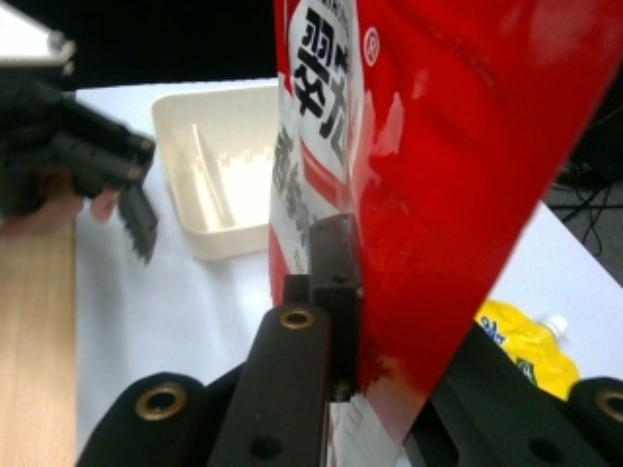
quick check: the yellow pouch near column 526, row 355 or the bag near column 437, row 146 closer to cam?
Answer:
The bag.
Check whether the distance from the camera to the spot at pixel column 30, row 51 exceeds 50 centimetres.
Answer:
No.
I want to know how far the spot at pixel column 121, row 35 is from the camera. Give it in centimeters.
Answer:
110.0 centimetres.
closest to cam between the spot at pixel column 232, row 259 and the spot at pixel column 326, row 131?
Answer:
The spot at pixel column 326, row 131.
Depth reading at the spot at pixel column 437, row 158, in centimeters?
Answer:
5.1 centimetres.
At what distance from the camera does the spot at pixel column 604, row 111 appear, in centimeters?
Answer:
132.1 centimetres.
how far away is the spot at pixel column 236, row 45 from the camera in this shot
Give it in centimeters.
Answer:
122.2 centimetres.
